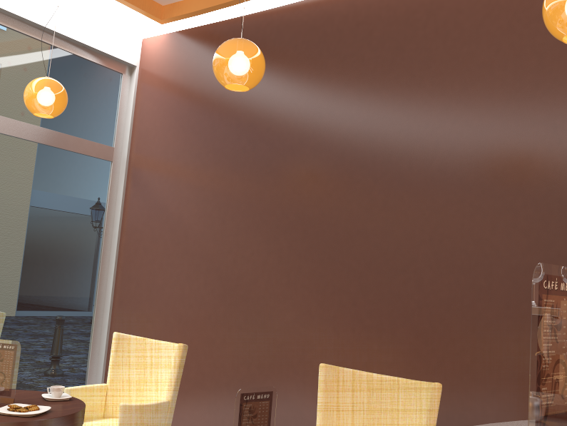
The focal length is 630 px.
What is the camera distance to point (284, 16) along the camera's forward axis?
17.7ft

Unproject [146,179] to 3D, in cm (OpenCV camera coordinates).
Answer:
(-132, -32, 615)

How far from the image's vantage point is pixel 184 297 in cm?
564

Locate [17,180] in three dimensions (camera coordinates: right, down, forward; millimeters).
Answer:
(-2266, -280, 5464)

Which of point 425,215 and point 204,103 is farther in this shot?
point 204,103

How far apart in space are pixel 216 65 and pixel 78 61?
2975mm

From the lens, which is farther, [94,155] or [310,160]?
[94,155]

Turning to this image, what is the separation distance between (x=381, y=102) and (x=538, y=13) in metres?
1.24

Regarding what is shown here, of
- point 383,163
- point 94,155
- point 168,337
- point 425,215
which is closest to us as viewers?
point 425,215

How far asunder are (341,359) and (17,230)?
297 cm

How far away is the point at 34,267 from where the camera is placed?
5598 millimetres

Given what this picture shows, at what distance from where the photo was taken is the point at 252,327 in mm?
5134

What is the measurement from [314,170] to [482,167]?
143 cm

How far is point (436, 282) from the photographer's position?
410 centimetres

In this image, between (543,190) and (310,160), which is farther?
(310,160)

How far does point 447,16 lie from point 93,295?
4.05 metres

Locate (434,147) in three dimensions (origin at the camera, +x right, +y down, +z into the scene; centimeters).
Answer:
(102, -44, 424)

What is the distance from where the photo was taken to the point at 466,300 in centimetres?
391

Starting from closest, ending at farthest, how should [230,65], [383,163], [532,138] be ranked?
[230,65], [532,138], [383,163]

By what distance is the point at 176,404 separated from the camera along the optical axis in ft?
18.1

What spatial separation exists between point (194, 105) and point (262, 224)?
1.45 meters

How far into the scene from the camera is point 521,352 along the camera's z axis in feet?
11.8

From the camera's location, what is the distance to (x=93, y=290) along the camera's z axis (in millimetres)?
6096
